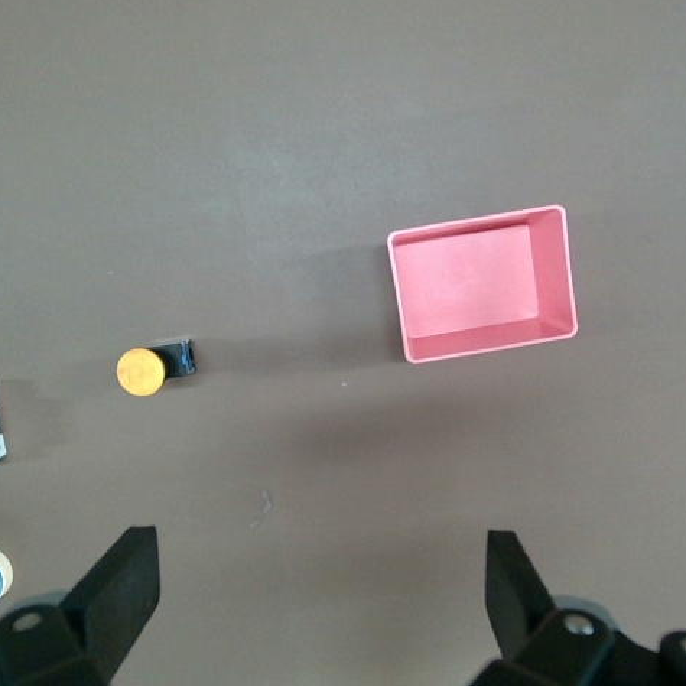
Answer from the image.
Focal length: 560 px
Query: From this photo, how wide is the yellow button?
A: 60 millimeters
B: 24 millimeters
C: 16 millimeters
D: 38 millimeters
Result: D
